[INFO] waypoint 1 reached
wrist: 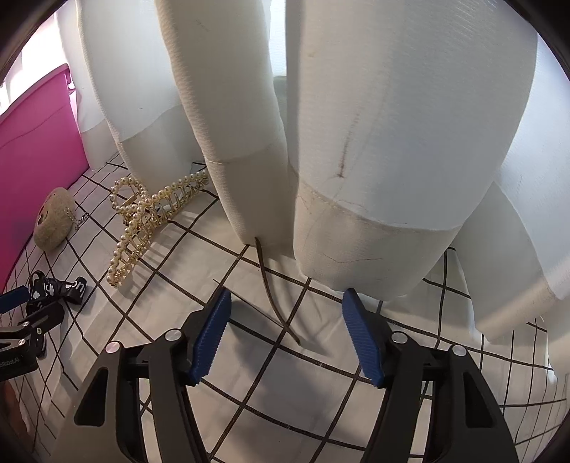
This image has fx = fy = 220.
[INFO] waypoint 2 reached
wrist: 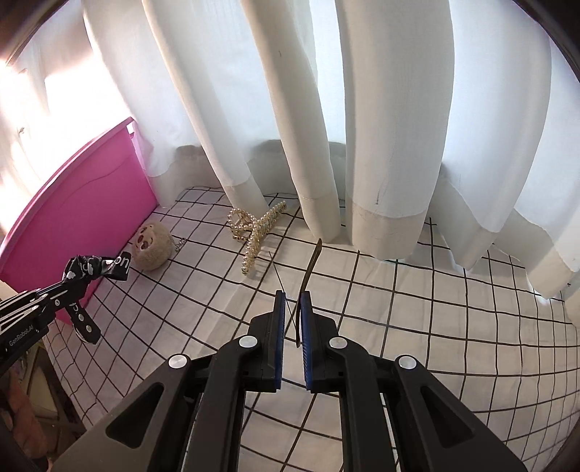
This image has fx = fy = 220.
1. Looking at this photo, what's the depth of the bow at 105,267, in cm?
12.1 centimeters
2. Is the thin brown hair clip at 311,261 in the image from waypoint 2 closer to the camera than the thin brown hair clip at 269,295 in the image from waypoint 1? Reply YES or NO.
NO
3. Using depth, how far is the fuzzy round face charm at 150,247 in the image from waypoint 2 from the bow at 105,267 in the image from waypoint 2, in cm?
13.7 centimeters
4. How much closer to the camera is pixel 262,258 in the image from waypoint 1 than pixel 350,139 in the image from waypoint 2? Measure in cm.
3.1 centimeters
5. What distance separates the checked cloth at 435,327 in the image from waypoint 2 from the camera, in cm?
18.3 centimeters
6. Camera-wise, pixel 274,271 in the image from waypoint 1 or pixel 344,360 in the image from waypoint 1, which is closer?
pixel 344,360 in the image from waypoint 1
